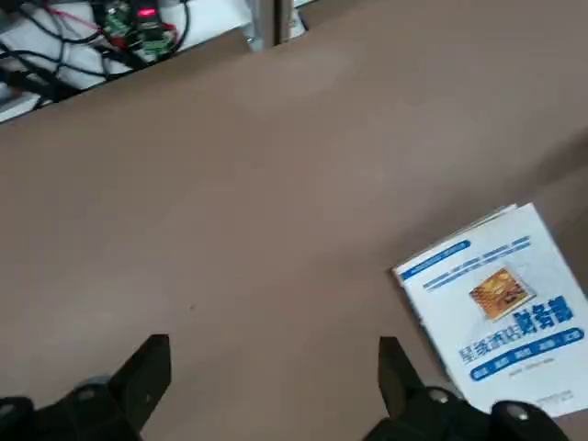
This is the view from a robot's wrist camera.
Input: what is distance between the book at 496,313 and the spot at pixel 121,19
Answer in cm.
Output: 58.3 cm
Input: Please verify whether the lens is less than 70 cm from the book at 496,313. True or false?
Output: true
Input: Relative to the spot at pixel 141,408, how far back does the spot at pixel 528,400 sit in cm?
Output: 29.6 cm
Input: what is distance of the spot at pixel 121,19 to the camera
Answer in cm.
Output: 44.0 cm
Input: At what distance from the camera does the spot at pixel 150,322 appear in cm?
Output: 42.8 cm
Input: How far do you reckon the spot at pixel 459,258 is from the spot at pixel 150,322 in cm?
Output: 38.0 cm
